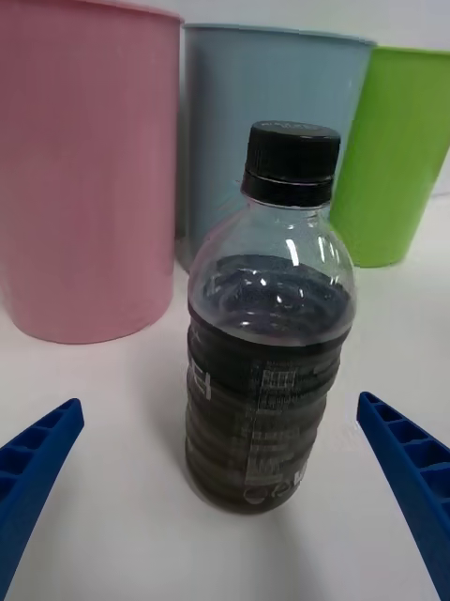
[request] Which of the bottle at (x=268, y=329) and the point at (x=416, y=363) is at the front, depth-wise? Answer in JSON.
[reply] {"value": "bottle at (x=268, y=329)"}
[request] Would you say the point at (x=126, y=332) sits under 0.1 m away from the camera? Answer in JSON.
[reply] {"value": false}
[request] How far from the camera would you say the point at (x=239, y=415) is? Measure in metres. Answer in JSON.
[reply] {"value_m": 0.149}
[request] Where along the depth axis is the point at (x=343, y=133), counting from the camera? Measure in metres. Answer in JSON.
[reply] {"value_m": 0.307}
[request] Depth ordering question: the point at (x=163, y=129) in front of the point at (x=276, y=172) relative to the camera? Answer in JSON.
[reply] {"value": false}
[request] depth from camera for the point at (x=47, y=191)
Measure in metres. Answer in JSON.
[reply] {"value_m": 0.223}
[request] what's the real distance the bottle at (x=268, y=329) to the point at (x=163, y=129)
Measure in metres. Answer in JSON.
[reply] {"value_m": 0.182}
